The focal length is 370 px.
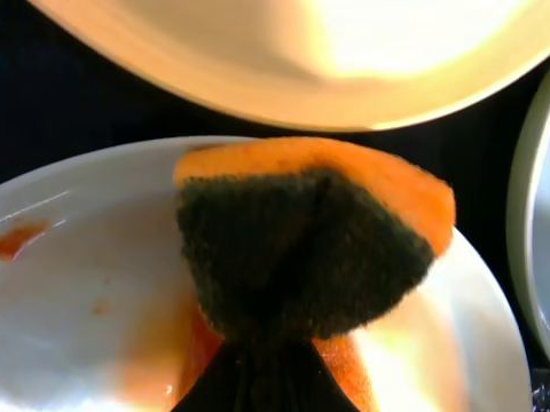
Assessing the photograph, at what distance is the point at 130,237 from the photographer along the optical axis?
90 millimetres

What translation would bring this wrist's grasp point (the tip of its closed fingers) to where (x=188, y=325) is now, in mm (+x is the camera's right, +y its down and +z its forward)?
(-20, -2, 4)

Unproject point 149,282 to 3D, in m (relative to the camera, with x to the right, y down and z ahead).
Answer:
(-0.033, 0.020, 0.095)

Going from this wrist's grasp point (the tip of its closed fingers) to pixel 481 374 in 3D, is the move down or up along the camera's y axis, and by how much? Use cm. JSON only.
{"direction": "down", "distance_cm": 2.0}

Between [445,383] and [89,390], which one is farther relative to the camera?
[445,383]

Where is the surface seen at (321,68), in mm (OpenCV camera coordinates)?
(12, -35, 95)

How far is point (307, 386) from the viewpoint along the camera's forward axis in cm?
6.1

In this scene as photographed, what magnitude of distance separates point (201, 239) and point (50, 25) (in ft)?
0.20

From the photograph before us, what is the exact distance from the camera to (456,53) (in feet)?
0.34

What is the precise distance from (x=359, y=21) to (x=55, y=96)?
0.253ft

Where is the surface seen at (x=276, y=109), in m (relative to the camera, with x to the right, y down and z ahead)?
(0.000, -0.023, 0.089)

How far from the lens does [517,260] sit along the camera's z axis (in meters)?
0.12

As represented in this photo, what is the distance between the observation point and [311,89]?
9.4cm

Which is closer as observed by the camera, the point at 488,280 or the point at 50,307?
the point at 50,307

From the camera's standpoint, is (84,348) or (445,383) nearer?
(84,348)

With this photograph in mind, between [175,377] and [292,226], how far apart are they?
5.8cm

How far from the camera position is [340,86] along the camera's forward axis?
96 millimetres

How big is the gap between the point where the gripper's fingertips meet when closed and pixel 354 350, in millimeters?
34

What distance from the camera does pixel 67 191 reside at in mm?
81

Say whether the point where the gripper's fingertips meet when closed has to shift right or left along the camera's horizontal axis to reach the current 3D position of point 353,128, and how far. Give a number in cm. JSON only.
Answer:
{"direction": "right", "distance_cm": 2.3}

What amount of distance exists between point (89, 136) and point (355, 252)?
6.8 centimetres

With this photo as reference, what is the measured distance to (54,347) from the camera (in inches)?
3.68

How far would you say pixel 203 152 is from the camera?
8.2 cm

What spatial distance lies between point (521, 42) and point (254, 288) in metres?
0.10

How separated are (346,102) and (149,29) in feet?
0.16
